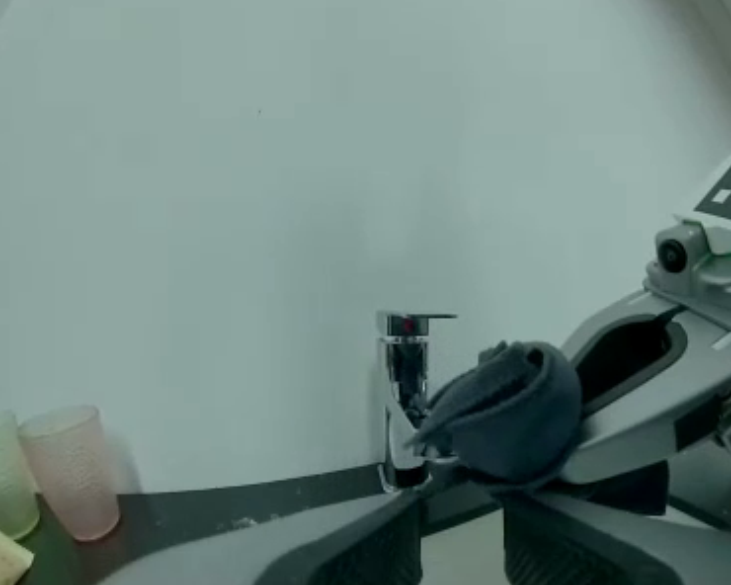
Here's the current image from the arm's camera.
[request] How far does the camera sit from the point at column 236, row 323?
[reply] Approximately 281 mm.
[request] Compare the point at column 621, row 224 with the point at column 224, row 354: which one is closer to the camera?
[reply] The point at column 224, row 354, by the look of it.
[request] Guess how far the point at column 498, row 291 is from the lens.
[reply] It's about 348 mm away.
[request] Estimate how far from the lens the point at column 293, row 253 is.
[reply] Looks like 297 mm.
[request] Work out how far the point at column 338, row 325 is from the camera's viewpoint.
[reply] The point at column 338, row 325 sits about 303 mm away.
